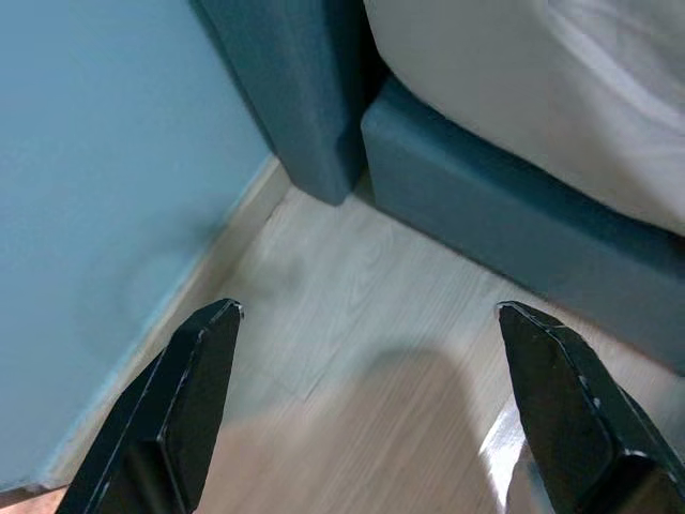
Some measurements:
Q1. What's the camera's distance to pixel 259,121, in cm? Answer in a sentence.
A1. From the viewpoint of this photo, pixel 259,121 is 53.7 cm away.

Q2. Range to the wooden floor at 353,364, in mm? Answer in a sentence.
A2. Seen from the camera, the wooden floor at 353,364 lies at a depth of 573 mm.

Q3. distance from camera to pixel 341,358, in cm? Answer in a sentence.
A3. Pixel 341,358 is at a depth of 57.9 cm.

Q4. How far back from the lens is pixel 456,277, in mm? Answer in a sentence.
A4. The camera is separated from pixel 456,277 by 591 mm.

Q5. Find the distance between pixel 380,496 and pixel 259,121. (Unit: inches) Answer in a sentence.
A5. From pixel 380,496 to pixel 259,121 it is 18.5 in.

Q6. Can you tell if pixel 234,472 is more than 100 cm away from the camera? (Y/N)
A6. N

